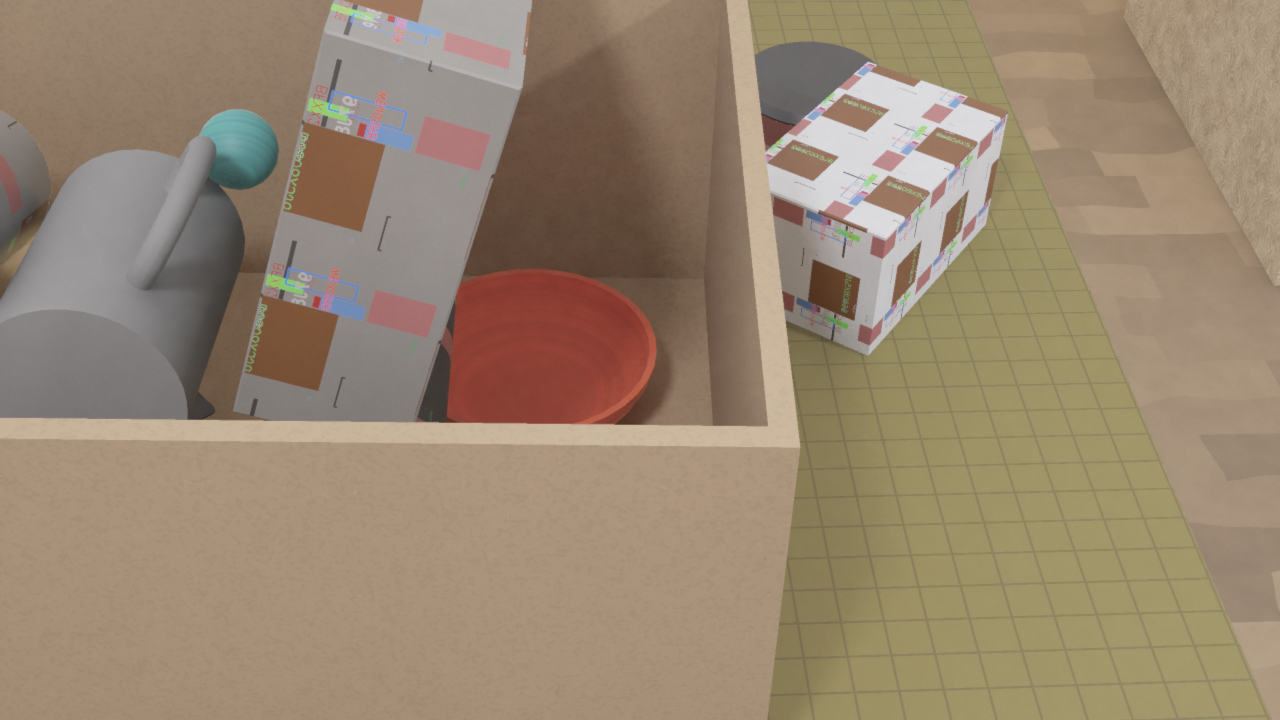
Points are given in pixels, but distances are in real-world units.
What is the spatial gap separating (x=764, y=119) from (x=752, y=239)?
330 millimetres

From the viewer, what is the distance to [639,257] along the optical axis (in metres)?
0.798

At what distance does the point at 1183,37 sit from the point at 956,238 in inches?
54.48

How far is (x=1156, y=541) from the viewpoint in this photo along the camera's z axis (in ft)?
2.249

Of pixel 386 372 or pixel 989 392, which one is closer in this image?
pixel 386 372

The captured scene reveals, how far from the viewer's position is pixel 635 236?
790mm

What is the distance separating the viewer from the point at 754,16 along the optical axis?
1010 mm

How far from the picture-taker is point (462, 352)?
2.446 feet

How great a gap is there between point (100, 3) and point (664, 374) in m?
0.294

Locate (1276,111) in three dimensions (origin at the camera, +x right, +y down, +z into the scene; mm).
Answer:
(694, -271, 1799)

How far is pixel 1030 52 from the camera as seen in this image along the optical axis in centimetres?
219.0

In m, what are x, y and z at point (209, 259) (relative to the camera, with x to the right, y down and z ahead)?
(-0.163, -0.038, 0.624)

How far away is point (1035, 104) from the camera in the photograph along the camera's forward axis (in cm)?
209.2

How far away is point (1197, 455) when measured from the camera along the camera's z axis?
1.613m

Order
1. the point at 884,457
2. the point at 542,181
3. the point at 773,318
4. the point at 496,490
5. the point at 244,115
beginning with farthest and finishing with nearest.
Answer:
the point at 542,181 → the point at 884,457 → the point at 244,115 → the point at 773,318 → the point at 496,490

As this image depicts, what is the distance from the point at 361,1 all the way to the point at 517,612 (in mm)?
196

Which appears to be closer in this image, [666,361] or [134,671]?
[134,671]

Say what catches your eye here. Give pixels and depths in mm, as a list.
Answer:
- bowl (546, 350): 755 mm
- ball (241, 149): 639 mm
